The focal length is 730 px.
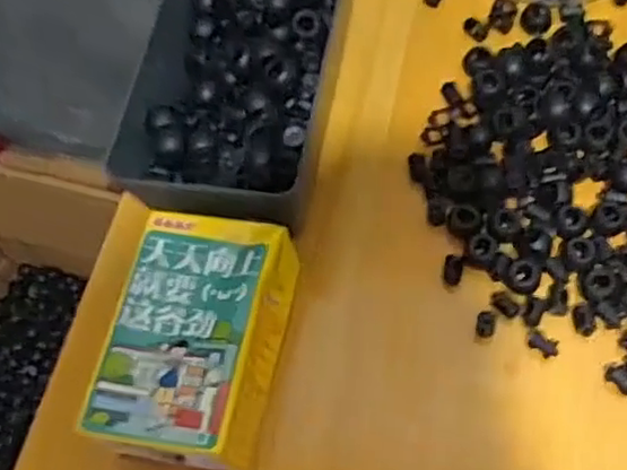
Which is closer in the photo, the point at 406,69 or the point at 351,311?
the point at 351,311

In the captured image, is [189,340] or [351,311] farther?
[351,311]

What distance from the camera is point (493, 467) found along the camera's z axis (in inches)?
12.06

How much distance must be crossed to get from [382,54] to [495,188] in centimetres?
11.4

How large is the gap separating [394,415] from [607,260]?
0.128m

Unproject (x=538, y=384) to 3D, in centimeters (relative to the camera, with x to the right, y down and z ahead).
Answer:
(10.4, 6.9, 32.2)

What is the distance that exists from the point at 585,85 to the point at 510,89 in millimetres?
40

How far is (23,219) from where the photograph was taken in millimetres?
928

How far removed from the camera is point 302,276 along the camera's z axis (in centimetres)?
36.5

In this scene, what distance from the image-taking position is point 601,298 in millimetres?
331

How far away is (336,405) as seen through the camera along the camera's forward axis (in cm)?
32.7

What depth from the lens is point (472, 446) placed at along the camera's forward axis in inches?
12.30

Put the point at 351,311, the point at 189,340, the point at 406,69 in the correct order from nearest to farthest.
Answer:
1. the point at 189,340
2. the point at 351,311
3. the point at 406,69

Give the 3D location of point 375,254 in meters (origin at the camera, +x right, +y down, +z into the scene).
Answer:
(0.032, 0.010, 0.367)

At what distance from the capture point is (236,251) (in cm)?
33.6

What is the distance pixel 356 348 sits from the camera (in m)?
0.341

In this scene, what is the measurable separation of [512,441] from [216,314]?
0.466 ft

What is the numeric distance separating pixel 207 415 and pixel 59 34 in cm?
76.3

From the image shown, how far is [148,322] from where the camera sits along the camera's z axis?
0.324 metres

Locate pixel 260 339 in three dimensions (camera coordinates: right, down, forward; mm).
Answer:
(-23, 47, 326)

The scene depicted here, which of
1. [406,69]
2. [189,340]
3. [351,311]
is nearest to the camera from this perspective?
[189,340]

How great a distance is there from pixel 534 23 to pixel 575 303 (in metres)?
0.174
